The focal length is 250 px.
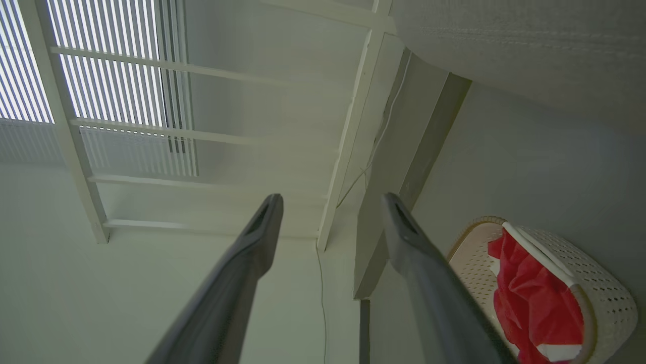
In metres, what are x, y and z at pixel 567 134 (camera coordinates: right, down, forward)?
(0.398, -0.075, 0.390)

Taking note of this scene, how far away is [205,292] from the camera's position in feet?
0.21

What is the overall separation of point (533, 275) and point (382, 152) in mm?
660

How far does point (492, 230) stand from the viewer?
407 mm

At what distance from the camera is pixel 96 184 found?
2.674ft

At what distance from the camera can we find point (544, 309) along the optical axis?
0.31m

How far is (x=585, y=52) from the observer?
13.0 centimetres

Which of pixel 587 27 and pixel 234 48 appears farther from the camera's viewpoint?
pixel 234 48

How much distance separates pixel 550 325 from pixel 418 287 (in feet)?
1.29

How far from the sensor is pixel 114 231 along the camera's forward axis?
35.44 inches

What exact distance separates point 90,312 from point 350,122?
1093 millimetres

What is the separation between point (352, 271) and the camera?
1.08 metres

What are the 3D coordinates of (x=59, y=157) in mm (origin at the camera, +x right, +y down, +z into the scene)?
(-1024, -87, 916)

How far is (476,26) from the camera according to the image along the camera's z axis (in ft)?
0.67

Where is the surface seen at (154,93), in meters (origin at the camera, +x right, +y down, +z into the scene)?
(-0.486, -0.250, 0.700)

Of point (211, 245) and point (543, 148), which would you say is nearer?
point (543, 148)

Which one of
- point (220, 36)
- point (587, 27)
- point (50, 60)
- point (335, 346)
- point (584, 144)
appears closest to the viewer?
point (587, 27)

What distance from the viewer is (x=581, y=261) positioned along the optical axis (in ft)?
1.02

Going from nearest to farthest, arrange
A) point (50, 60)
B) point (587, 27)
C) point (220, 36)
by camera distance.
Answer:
point (587, 27) < point (50, 60) < point (220, 36)

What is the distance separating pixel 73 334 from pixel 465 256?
121.7cm

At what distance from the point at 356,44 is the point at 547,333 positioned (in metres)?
0.90

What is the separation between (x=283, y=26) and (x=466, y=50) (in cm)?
75.0
